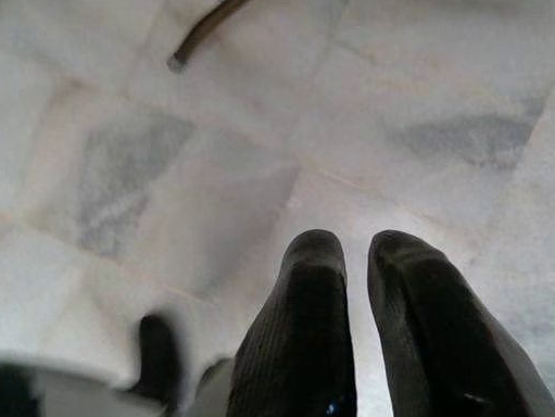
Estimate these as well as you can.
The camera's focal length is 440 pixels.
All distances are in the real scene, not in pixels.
Q1. Checking: how far is point (342, 37) from point (304, 158)? Use a full sentence.
A1. A straight line from point (342, 37) to point (304, 158) would be 19.8 cm long.

Q2. How far is point (528, 75) from me, looking through this camera? Use a full sentence.
A2. The distance from the camera to point (528, 75) is 62.8 cm.

Q3. How far away does point (538, 177) sit from the point where this was shot? Use a full sentence.
A3. Point (538, 177) lies at roughly 61.2 cm from the camera.

